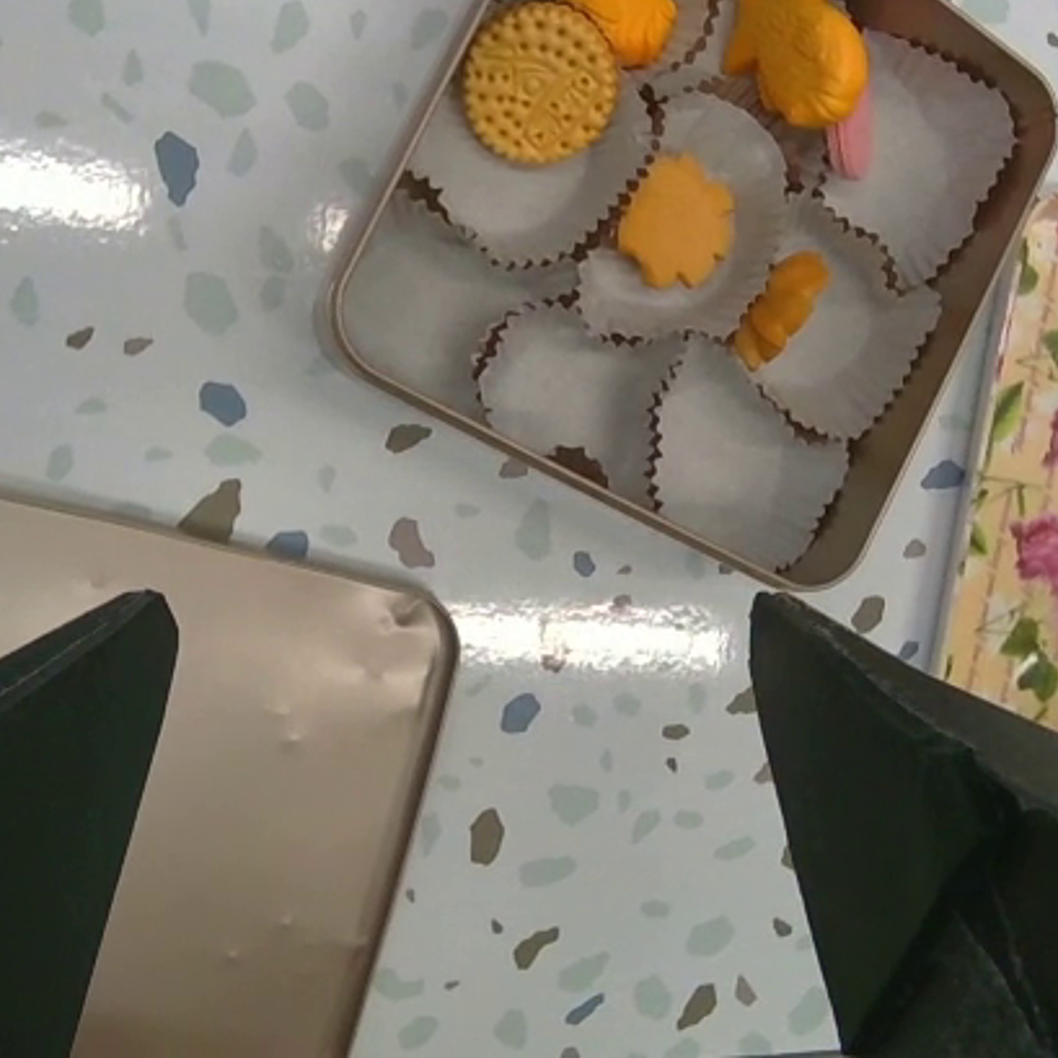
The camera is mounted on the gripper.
After a left-right flip of the picture, where would the paper cup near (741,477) sit relative to the orange cookie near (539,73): right or left? left
If this photo were mirrored top-to-bottom, would the paper cup appear on the right or left of the orange cookie? right
